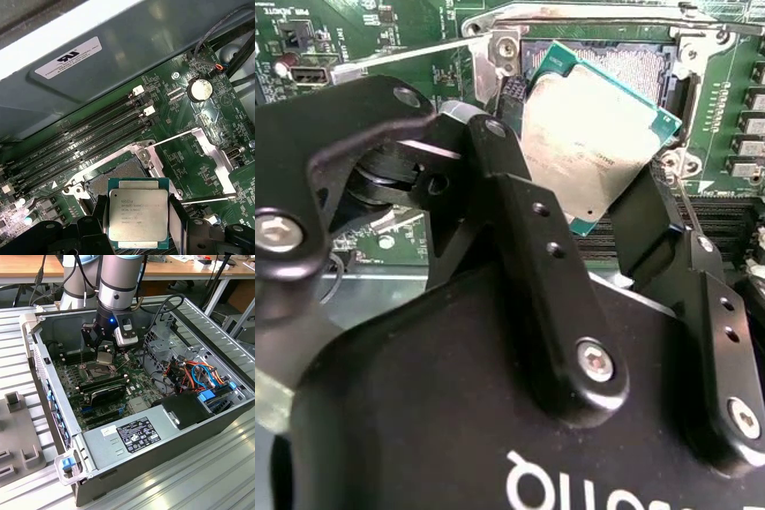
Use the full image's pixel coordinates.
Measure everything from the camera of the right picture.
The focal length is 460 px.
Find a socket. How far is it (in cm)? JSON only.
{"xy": [638, 75], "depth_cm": 18.1}
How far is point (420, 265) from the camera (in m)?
0.25
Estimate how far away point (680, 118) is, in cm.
19.6
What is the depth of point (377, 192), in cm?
11.2
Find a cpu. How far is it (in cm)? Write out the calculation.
Pixel: (585, 137)
Endpoints: (524, 106), (631, 178)
Span in the image = √((631 - 524)² + (178 - 106)²) = 129 px
True span ≈ 4.3 cm
Distance from the camera = focal length · true span / span in the image = 460 · 4.3 / 129 = 15.3 cm
